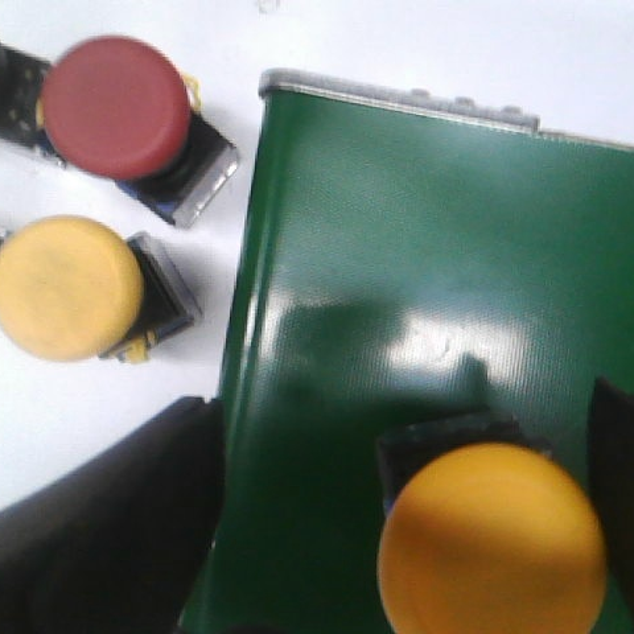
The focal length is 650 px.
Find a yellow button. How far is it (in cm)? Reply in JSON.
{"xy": [492, 540], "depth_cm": 10.0}
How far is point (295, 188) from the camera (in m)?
0.18
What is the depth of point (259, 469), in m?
0.18
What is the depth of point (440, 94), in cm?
25.6
